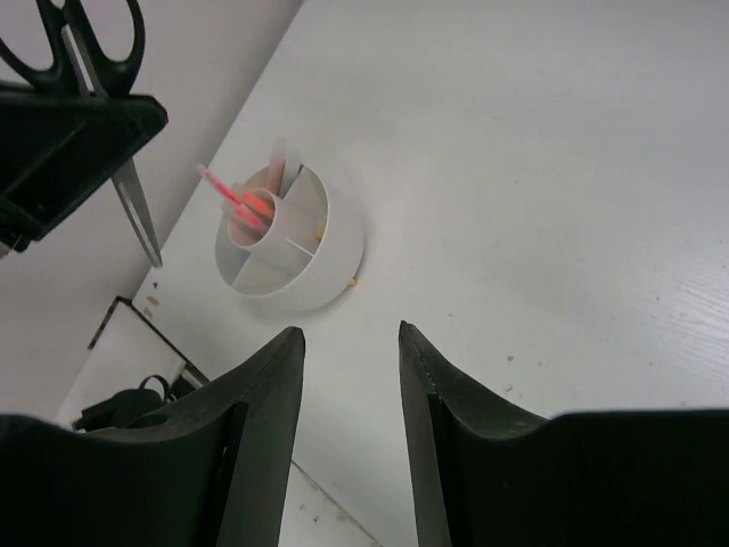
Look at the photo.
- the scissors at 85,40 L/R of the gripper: left
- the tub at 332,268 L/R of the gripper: left
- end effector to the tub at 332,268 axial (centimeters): 21.1
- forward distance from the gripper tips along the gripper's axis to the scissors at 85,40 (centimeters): 13.4
